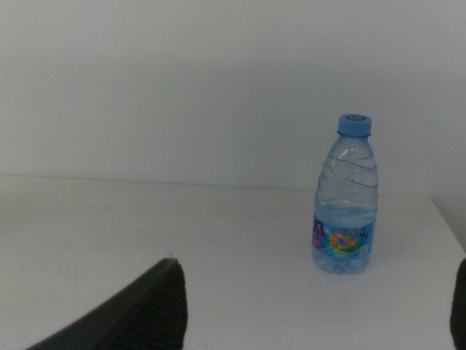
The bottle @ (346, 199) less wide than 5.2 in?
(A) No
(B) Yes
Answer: (B) Yes
